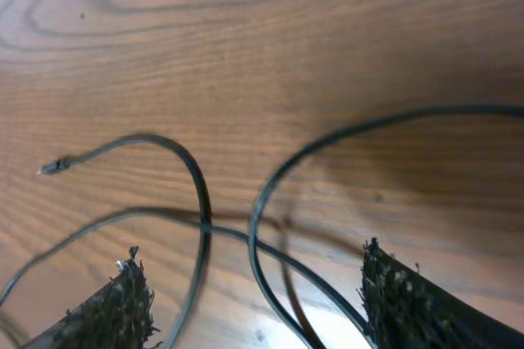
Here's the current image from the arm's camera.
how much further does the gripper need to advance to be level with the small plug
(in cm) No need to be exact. Ignoring sideways offset, the small plug is ahead of the fingertips along the gripper's axis by 19 centimeters.
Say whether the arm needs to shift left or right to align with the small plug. For alignment with the small plug, the direction of travel is left.
